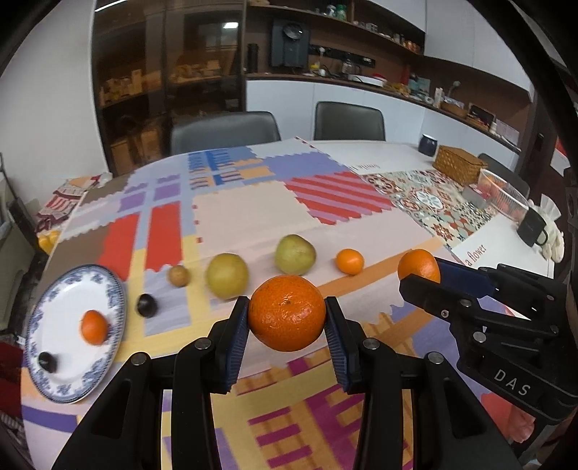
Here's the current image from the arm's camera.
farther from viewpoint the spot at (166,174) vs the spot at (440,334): the spot at (166,174)
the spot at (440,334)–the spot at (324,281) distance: 169 mm
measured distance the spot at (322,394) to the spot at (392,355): 138 mm
